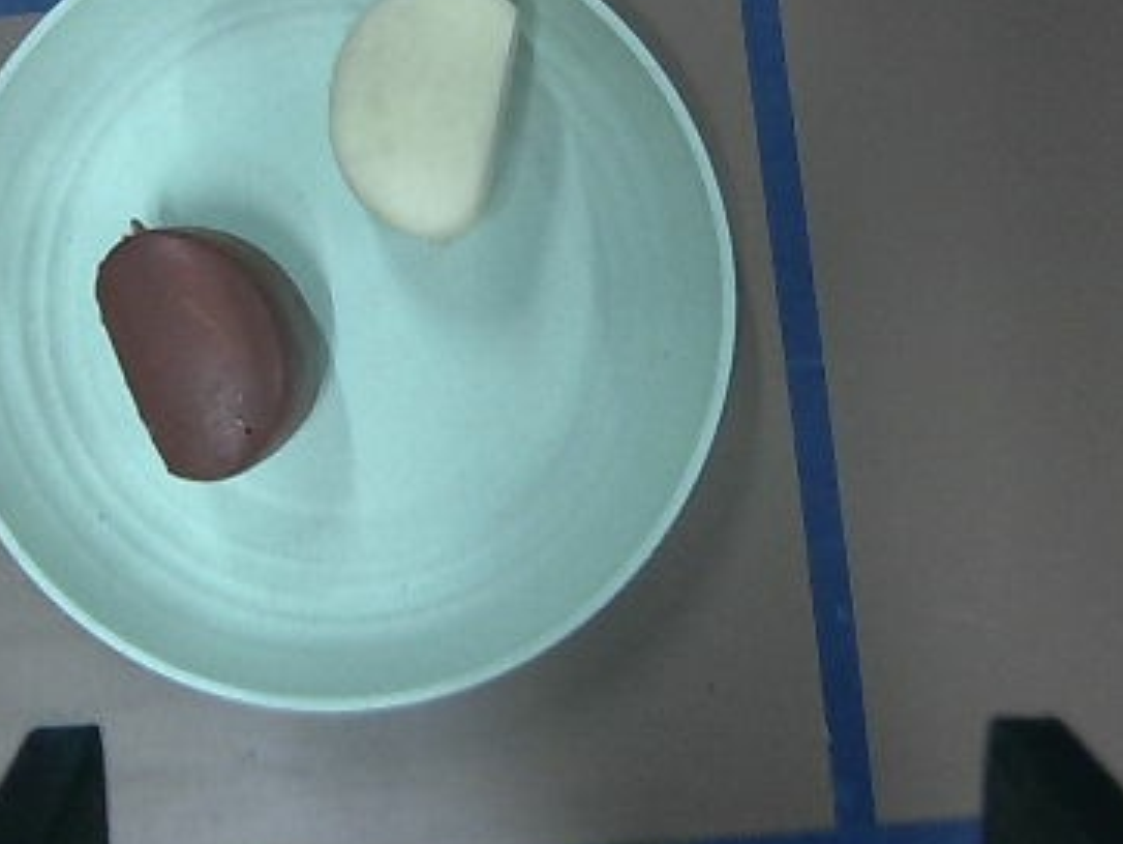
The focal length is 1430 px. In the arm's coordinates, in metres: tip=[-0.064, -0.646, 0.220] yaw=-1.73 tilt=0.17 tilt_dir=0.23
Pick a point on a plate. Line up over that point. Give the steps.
Plate: pixel (501, 445)
Going straight down, the gripper lands at: (528, 509)
Error right in the image ≈ -0.007 m
Error up in the image ≈ 0.016 m
Image right, in the arm's axes = (cos(yaw), sin(yaw)) = (cos(-1.73), sin(-1.73)) = (-0.159, -0.987)
Image up, in the arm's axes = (-sin(yaw), cos(yaw)) = (0.987, -0.159)
Move = error right * image right + error up * image up = -0.007 * (-0.159, -0.987) + 0.016 * (0.987, -0.159) = (0.017, 0.004) m
Goal = tip + move = (-0.064, -0.646) + (0.017, 0.004) = (-0.047, -0.642) m
Length of the move = sqrt(0.017^2 + 0.004^2) = 0.017 m
Already lined up (within 0.02 m)? 0.017 < 0.02, so yes
